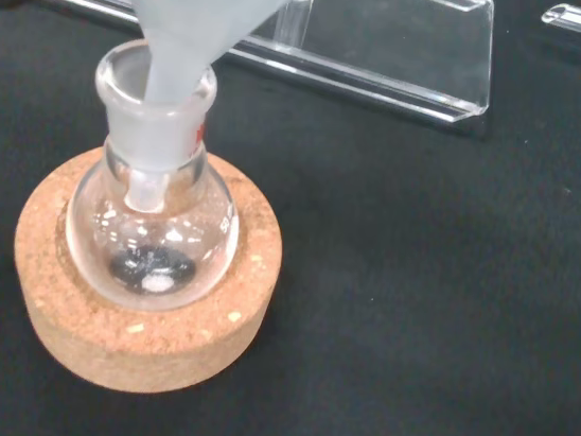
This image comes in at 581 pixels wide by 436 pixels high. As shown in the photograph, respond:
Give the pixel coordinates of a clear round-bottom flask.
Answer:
[155, 233]

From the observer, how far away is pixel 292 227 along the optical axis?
0.795ft

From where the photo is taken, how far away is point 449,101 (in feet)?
0.966

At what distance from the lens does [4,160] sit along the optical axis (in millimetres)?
233

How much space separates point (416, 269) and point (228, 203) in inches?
3.43

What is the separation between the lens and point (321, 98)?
28.9 centimetres

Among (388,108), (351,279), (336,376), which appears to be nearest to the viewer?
(336,376)

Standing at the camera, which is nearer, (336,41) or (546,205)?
(546,205)

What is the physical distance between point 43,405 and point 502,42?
0.281m

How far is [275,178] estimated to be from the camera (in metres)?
0.255

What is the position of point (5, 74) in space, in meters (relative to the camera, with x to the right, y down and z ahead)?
(-0.113, -0.057, 0.258)

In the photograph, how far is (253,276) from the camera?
189 millimetres

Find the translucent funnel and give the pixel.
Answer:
(203, 19)

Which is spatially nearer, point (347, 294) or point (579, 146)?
point (347, 294)

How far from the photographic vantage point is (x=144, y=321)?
0.174 meters

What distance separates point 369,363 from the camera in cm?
21.5

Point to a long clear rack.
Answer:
(393, 51)

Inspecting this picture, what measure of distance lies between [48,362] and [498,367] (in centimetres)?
14.8

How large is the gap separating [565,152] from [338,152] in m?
0.110

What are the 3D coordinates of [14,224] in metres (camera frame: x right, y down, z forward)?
(-0.093, 0.002, 0.218)

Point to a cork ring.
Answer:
[148, 345]
